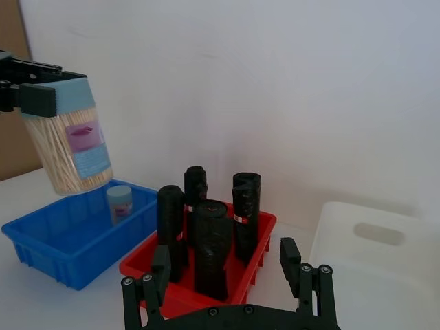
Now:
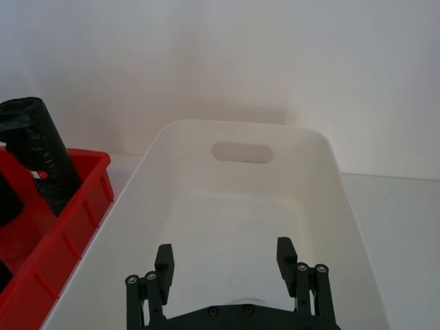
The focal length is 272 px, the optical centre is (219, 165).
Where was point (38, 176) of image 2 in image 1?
[241, 221]
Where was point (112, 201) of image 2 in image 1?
[267, 250]
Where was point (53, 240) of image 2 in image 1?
[255, 264]
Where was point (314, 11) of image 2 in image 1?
out of view
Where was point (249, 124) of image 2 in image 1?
[389, 213]
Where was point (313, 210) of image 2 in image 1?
out of view
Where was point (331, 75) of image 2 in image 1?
out of view
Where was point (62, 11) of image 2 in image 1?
[261, 123]
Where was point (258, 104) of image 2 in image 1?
[390, 200]
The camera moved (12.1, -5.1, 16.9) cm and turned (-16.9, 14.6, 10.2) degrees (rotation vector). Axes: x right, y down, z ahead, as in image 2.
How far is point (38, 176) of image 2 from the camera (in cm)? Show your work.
In image 1: (241, 221)
Lens distortion: small
Without the rotation = (241, 221) rotated by (16.9, -14.6, -10.2) degrees = (174, 142)
Shift in x = 174 - 38 = 136 px
Pixels from centre = 174 - 219 = -45 px
Depth = (focal length * move right - pixels from centre * move ahead) / shift = (272 * 12.1 - (-45) * 16.9) / 136 = (3291.2 - (-760.5)) / 136 = 4051.7 / 136 = 29.8 cm
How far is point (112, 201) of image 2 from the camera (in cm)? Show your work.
In image 1: (267, 250)
Lens distortion: small
Without the rotation = (267, 250) rotated by (16.9, -14.6, -10.2) degrees = (203, 163)
Shift in x = 203 - 112 = 91 px
Pixels from centre = 203 - 219 = -16 px
Depth = (focal length * move right - pixels from centre * move ahead) / shift = (272 * 12.1 - (-16) * 16.9) / 91 = (3291.2 - (-270.4)) / 91 = 3561.6 / 91 = 39.1 cm
